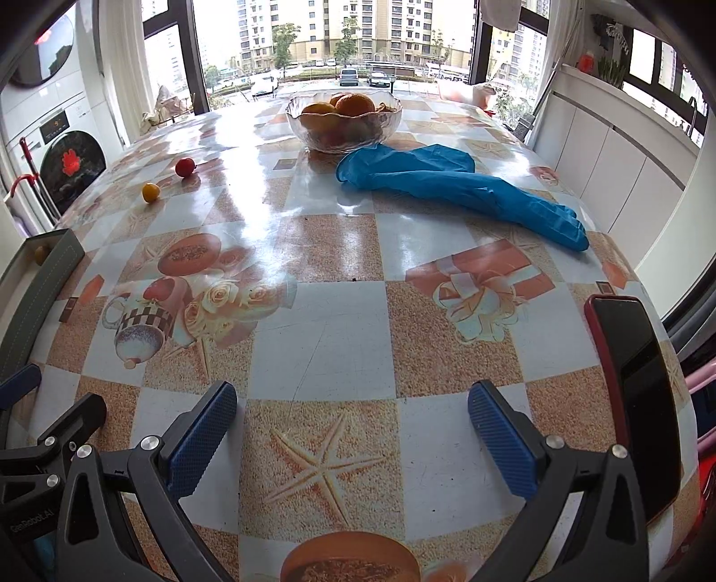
Between the surface at [242, 418] and the surface at [371, 150], the one closer to the camera is the surface at [242, 418].
The distance from the camera to the surface at [306, 328] is 13.2 centimeters.
Between the surface at [500, 455] and the surface at [334, 326], the nearer to the camera turns out to be the surface at [500, 455].
Seen from the camera, the surface at [275, 217] lies at a depth of 18.5 centimeters.
